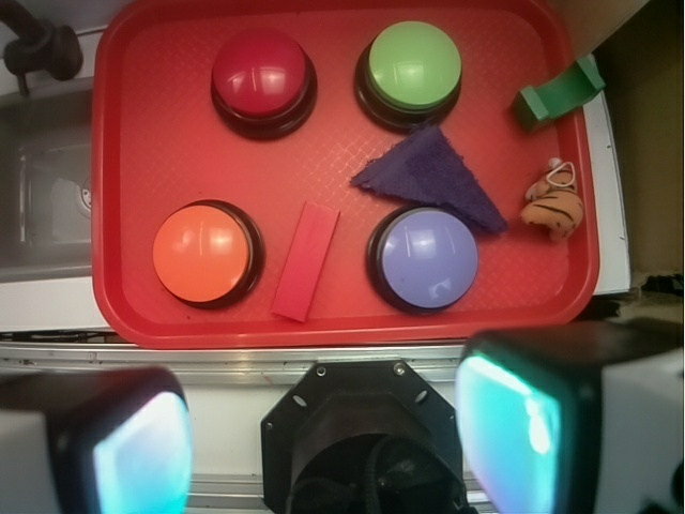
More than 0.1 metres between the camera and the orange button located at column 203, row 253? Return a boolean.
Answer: true
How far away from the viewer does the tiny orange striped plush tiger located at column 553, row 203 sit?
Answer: That's 0.251 metres.
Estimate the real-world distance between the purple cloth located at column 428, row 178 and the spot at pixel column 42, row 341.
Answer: Just about 0.364 metres.
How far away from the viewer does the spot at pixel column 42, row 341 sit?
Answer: The camera is 0.299 metres from the spot at pixel column 42, row 341.
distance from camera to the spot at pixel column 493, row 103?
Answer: It's about 0.296 metres away.
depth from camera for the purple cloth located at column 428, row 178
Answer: Around 0.276 metres.
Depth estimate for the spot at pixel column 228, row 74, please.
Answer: I'd estimate 0.264 metres.
